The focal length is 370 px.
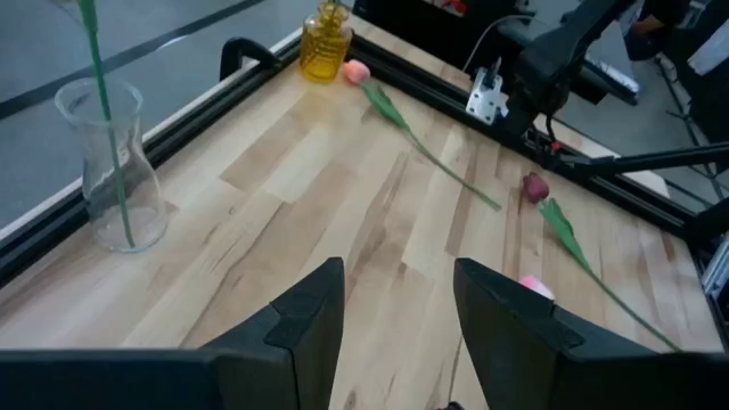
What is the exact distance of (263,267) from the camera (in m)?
0.35

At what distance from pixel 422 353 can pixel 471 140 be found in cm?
37.5

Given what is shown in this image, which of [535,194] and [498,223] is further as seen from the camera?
[535,194]

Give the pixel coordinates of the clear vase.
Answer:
(108, 160)

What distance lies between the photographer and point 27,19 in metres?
1.64

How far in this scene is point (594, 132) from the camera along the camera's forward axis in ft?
9.24

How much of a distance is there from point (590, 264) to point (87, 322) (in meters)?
0.57

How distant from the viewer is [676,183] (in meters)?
2.74

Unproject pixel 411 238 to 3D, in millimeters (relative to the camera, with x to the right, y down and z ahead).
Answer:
(51, 35, 434)

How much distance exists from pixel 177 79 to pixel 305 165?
1.60 meters

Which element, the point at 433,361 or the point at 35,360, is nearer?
the point at 35,360

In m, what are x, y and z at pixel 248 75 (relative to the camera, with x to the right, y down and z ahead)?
(-0.160, -0.178, 0.494)

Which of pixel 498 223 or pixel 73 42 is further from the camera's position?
pixel 73 42

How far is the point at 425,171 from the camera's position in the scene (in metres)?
0.52

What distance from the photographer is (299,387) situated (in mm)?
61

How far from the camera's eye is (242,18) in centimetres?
221.2

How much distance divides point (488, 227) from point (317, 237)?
0.766 feet

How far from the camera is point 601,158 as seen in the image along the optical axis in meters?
0.60
